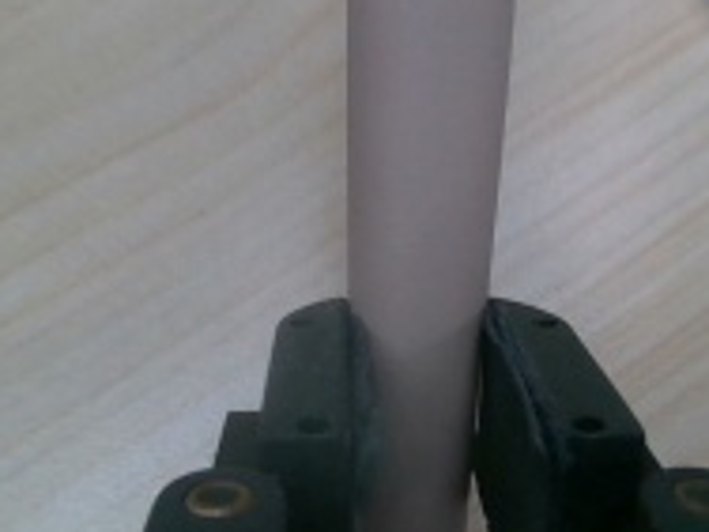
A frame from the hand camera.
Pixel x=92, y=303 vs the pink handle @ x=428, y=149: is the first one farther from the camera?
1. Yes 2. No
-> 1. Yes
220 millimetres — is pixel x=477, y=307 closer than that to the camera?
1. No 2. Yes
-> 2. Yes
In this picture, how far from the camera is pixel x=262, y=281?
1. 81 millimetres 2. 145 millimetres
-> 2. 145 millimetres
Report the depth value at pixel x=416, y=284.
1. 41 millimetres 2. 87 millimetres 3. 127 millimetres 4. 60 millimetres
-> 2. 87 millimetres
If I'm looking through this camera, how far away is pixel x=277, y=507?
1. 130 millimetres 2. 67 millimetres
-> 2. 67 millimetres
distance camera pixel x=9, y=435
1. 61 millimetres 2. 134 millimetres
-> 2. 134 millimetres
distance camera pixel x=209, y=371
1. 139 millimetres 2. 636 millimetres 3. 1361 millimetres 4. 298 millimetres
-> 1. 139 millimetres
